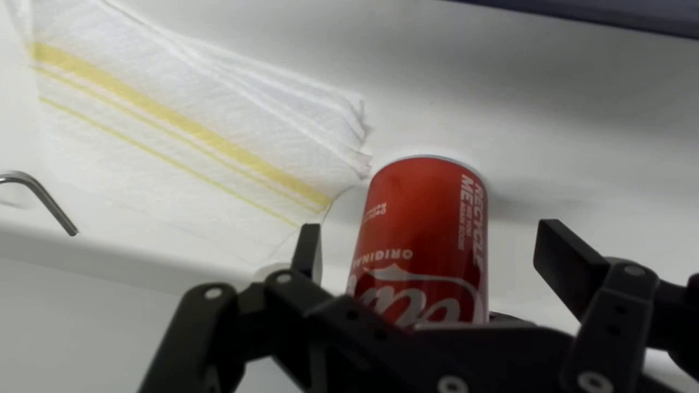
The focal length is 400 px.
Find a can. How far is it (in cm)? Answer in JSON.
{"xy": [424, 218], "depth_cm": 15.6}
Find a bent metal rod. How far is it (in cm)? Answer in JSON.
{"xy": [47, 201], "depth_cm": 28.0}
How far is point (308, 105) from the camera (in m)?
0.168
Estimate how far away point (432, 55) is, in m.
0.139
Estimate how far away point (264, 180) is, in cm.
21.4
